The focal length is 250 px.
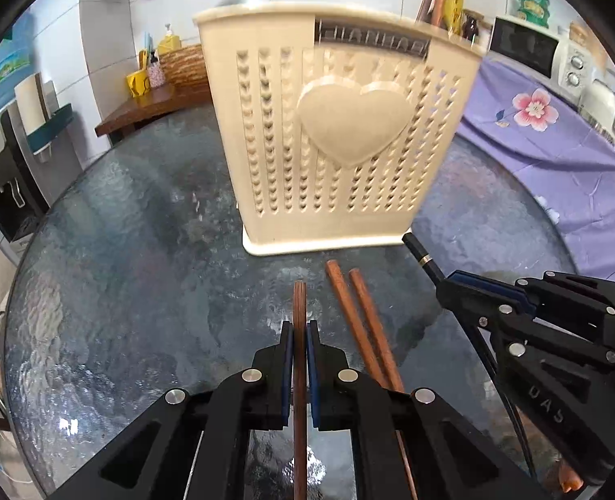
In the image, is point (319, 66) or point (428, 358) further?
point (428, 358)

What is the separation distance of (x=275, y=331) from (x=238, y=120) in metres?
0.118

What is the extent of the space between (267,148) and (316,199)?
48 millimetres

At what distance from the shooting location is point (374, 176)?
5.43 inches

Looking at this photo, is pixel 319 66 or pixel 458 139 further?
pixel 458 139

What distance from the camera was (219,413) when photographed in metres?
0.057

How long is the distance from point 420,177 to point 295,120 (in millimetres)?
86

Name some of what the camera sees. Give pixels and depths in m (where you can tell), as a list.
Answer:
- cream perforated utensil holder (333, 153): 0.122 m
- water dispenser (6, 182)
- purple flowered cloth (544, 153)
- brown wooden chopstick (299, 306): 0.121 m
- glass table (119, 253)

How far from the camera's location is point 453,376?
0.411 ft

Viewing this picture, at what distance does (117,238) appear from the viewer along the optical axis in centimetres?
18.9

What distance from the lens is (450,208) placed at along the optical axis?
0.231m

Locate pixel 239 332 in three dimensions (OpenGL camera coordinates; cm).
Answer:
(-4.2, -5.0, -14.3)

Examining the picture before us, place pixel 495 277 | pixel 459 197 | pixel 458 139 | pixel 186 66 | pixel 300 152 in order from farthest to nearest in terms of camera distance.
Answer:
1. pixel 186 66
2. pixel 458 139
3. pixel 459 197
4. pixel 495 277
5. pixel 300 152

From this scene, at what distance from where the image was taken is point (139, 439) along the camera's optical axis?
0.042 meters

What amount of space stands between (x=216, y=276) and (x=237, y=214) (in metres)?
0.063

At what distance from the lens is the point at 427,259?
14.2cm

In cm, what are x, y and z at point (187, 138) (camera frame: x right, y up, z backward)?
(-17.8, 17.0, -31.8)

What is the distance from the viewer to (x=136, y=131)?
1.198 feet
